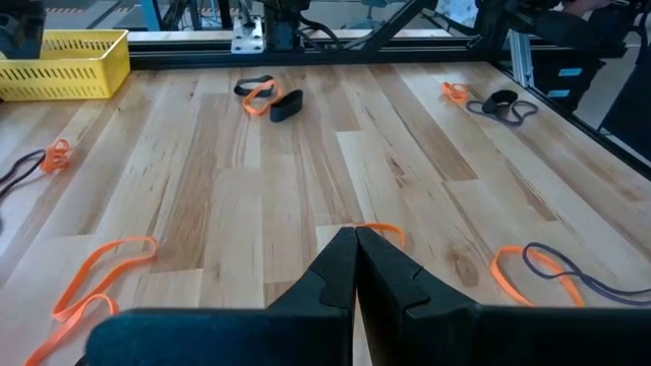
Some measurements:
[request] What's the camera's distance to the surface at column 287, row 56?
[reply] 52.4cm
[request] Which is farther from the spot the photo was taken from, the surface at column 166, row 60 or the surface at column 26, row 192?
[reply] the surface at column 166, row 60
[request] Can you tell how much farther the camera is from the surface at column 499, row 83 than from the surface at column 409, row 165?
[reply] 16.5cm
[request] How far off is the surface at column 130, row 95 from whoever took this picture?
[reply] 44.0cm
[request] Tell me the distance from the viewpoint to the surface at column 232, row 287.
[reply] 23.3cm
